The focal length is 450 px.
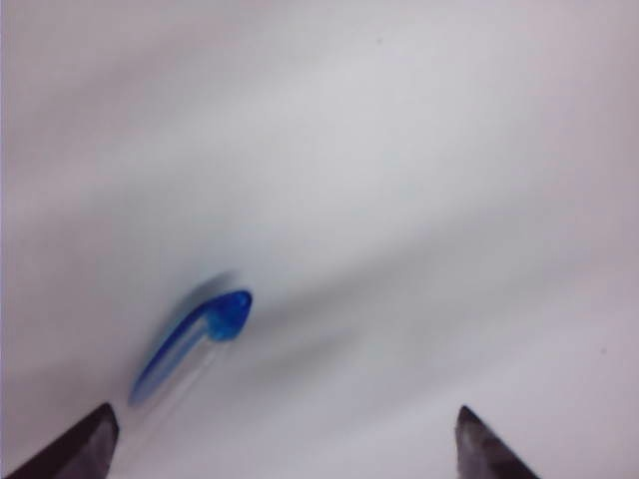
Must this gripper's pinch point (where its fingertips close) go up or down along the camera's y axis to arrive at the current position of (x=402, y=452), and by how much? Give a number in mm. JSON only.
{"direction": "down", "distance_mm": 35}

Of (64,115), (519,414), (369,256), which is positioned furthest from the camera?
(519,414)

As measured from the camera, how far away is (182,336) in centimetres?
12.4

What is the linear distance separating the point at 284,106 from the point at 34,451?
0.393ft

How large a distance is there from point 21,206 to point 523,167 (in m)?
0.13

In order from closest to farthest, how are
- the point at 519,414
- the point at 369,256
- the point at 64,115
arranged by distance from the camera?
1. the point at 64,115
2. the point at 369,256
3. the point at 519,414

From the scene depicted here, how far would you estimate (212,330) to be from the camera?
124 millimetres

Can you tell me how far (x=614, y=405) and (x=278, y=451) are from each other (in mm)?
125

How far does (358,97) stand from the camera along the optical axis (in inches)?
4.36

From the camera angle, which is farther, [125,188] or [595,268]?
[595,268]

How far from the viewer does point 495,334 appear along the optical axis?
0.15m

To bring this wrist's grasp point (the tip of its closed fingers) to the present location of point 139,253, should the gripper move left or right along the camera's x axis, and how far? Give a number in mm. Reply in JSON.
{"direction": "left", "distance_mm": 38}

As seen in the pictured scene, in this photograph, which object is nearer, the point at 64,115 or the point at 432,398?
the point at 64,115

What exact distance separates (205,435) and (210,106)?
9.7cm

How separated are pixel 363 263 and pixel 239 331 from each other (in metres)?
0.04

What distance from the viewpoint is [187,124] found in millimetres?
105

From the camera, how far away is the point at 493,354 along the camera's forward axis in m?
0.15

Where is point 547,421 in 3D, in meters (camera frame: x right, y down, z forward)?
(0.080, 0.066, 0.165)

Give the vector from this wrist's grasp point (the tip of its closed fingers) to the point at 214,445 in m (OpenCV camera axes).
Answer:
(-0.026, 0.025, 0.046)

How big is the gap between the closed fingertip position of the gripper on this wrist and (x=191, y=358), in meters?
0.04

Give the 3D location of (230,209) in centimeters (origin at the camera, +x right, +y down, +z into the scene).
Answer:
(-2.5, -0.8, 11.5)

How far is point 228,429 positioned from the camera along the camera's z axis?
140mm

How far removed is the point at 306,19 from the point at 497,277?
0.09 metres

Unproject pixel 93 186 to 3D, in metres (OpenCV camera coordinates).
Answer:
(-0.055, -0.013, 0.107)

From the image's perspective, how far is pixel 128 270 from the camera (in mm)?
116

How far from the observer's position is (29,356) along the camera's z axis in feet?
0.39
